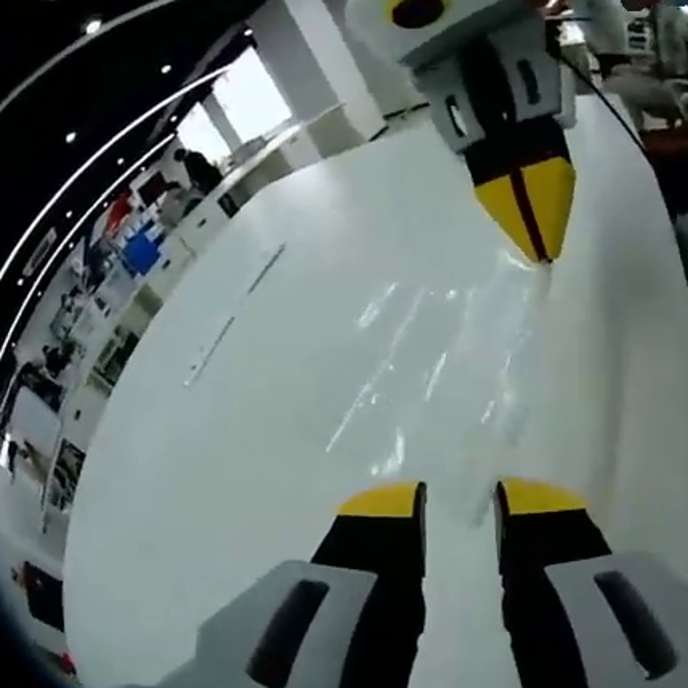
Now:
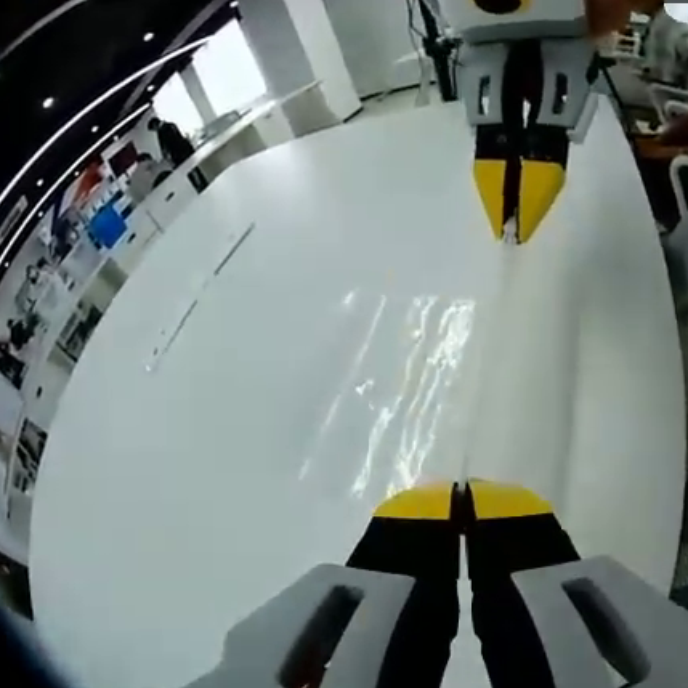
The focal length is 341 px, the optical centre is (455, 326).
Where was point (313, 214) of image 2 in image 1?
[341, 231]
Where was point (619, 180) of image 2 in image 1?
[634, 176]
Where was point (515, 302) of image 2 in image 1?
[534, 302]
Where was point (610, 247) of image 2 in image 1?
[626, 243]
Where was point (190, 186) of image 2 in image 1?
[220, 212]
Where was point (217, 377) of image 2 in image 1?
[252, 388]
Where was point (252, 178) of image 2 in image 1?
[281, 201]
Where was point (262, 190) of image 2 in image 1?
[291, 211]
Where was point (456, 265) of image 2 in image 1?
[477, 271]
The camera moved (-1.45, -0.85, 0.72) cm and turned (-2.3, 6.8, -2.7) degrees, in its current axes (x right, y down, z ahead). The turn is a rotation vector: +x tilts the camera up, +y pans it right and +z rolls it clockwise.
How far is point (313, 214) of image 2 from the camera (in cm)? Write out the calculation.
In image 1: (341, 231)
Lens distortion: too large to triangulate
Depth: about 43.9 cm
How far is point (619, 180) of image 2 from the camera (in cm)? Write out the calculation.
In image 1: (634, 176)
Lens distortion: too large to triangulate
Depth: about 33.3 cm
